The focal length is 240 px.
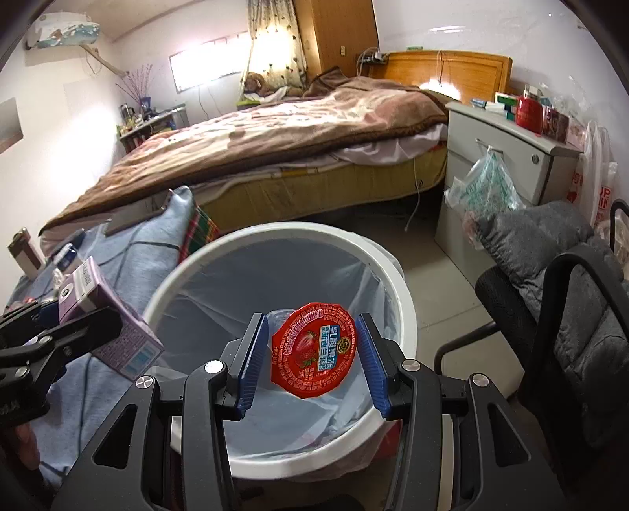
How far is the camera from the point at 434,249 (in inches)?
35.11

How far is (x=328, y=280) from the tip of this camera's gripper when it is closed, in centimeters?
13.3

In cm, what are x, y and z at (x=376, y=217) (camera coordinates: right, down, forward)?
(31.3, -20.0, 106.3)

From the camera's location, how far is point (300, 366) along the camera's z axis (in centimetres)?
10.0

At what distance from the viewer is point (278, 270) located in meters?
0.279

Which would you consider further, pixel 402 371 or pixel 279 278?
pixel 279 278

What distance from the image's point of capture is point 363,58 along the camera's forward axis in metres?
1.391

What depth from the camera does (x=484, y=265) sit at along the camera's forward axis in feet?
2.101

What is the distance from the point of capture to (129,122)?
179.5cm

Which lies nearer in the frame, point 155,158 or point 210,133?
point 155,158

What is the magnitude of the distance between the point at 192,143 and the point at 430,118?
3.614 feet

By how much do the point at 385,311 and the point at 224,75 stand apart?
294.1cm

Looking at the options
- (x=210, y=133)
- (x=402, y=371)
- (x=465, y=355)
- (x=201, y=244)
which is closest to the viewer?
(x=402, y=371)

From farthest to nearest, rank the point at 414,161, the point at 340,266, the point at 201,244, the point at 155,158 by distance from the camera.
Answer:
the point at 155,158
the point at 414,161
the point at 201,244
the point at 340,266

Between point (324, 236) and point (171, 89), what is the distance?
300.2 cm

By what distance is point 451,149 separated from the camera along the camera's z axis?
624 mm

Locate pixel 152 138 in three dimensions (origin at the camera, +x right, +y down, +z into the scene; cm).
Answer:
(-128.7, -100.9, 151.2)

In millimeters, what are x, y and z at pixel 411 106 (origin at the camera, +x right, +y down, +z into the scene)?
(380, -568, 699)

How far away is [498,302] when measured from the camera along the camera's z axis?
0.274 m

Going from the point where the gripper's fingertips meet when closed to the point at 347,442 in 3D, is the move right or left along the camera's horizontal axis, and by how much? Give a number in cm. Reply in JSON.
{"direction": "right", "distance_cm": 2.1}

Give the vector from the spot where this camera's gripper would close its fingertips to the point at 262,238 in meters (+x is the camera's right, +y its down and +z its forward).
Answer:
(-0.051, -0.062, 0.136)

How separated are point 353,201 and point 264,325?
2.359 ft

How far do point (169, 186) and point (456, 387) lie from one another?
81.4 centimetres

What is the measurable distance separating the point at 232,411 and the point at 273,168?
0.715 metres

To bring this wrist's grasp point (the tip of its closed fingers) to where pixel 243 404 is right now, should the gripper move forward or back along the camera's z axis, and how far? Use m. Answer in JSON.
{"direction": "back", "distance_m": 0.062}

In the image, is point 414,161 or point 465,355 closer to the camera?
point 465,355

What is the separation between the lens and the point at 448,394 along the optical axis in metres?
0.063
